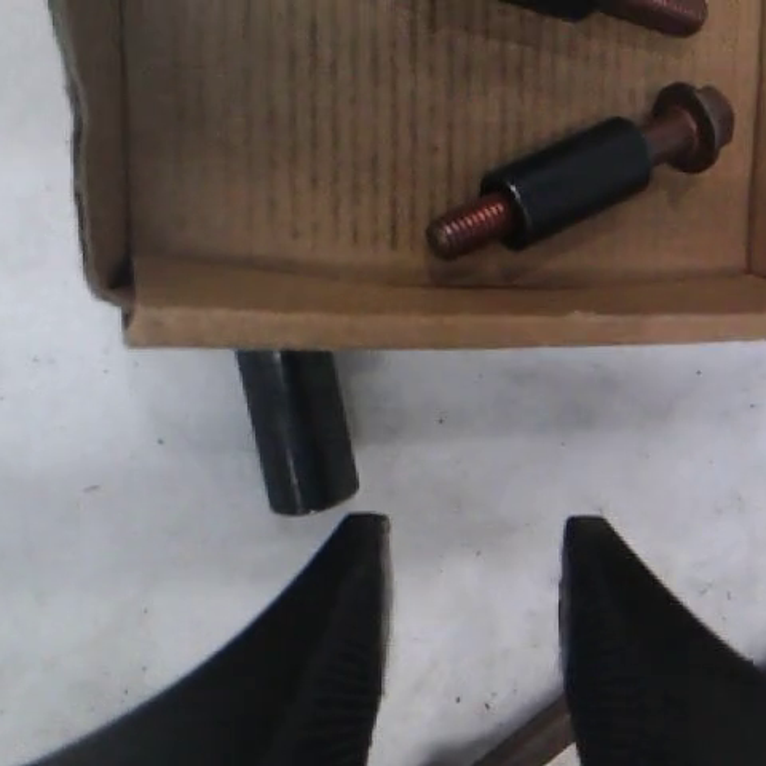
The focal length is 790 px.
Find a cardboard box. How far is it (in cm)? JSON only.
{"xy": [492, 311], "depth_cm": 13.7}
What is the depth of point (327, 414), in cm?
15.2
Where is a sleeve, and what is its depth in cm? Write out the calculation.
Position in the image: (296, 433)
Edge pixels: (253, 436), (345, 416)
Span in pixels = √((345 - 253)² + (436 - 416)²) = 94 px
Real span ≈ 1.8 cm
Depth = focal length × real span / span in pixels = 790 × 1.8 / 94 = 15.1 cm
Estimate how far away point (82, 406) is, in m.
0.15
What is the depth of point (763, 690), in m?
0.07
